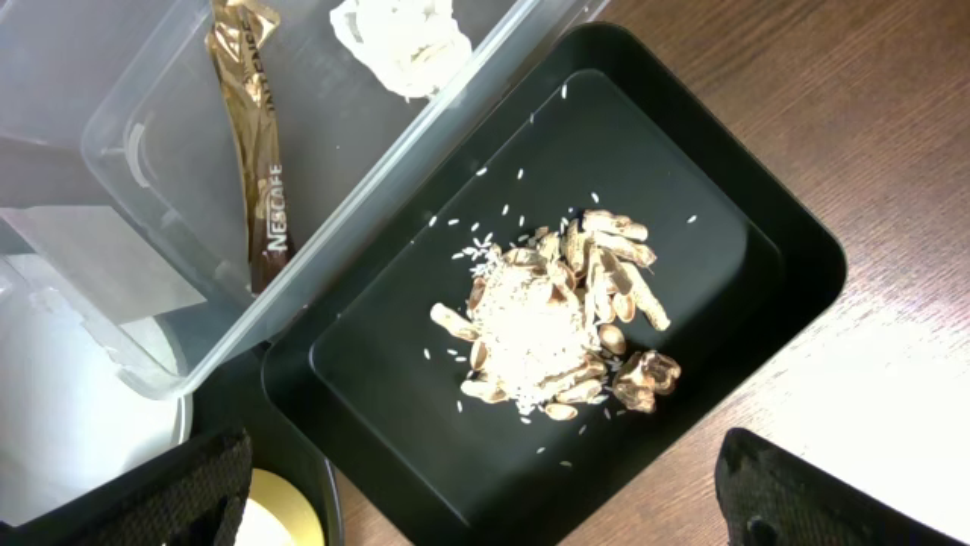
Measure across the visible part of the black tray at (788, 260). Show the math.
Real span: about 27.8 cm
Edges: (370, 498), (732, 135)
Apparent span = sqrt((732 - 370)^2 + (498 - 135)^2) = 513 px
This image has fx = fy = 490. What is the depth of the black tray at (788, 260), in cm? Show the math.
Distance from the camera = focal length * real span / apparent span = 490 * 27.8 / 513 = 26.6 cm
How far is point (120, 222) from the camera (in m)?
0.29
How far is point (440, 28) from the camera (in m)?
0.24
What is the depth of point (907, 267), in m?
0.27
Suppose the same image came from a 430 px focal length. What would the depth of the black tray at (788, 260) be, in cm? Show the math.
Distance from the camera = focal length * real span / apparent span = 430 * 27.8 / 513 = 23.3 cm
